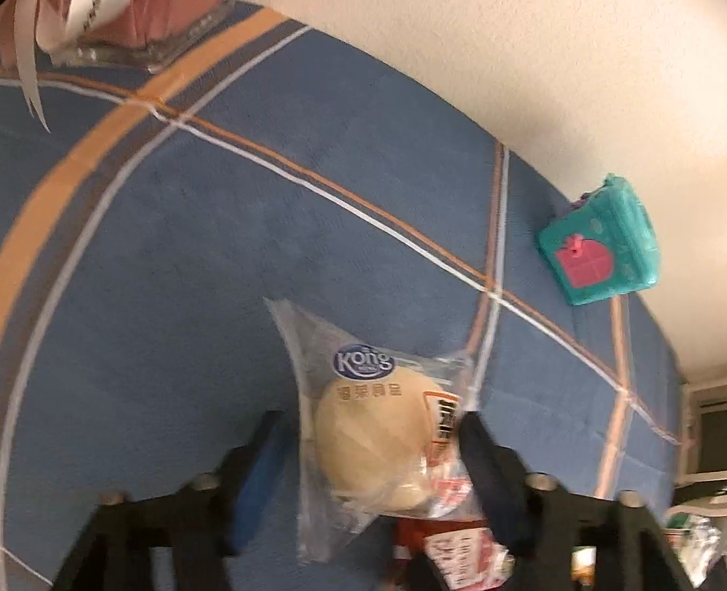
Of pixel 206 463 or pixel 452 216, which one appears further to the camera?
pixel 452 216

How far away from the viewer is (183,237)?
0.124 meters

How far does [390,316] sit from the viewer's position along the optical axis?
0.518ft

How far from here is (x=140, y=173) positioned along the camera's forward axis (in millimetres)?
121

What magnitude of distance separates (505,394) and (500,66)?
246 millimetres

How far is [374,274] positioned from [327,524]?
0.365ft

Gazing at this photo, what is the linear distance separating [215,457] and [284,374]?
0.147 feet

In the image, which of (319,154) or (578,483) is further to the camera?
(578,483)

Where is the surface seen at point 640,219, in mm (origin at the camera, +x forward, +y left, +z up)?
(189, -216, 68)

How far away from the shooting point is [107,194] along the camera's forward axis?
0.366 ft

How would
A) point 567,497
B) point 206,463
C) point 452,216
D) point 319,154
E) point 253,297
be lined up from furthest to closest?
1. point 452,216
2. point 319,154
3. point 253,297
4. point 206,463
5. point 567,497

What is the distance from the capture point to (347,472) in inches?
3.65

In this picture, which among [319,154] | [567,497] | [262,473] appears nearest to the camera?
[567,497]

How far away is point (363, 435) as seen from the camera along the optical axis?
0.315 feet

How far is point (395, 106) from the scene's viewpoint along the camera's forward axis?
0.208 meters

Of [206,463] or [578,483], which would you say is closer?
[206,463]

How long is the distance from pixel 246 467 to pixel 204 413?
0.044m

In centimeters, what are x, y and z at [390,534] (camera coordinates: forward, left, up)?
(12.9, -1.3, -11.4)

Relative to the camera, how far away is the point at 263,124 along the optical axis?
15.6 cm

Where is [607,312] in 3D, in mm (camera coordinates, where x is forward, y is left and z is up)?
(283, -258, -10)

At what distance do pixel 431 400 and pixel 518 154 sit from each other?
26.4 centimetres

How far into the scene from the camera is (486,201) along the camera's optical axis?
0.220 meters

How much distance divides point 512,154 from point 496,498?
0.942 ft
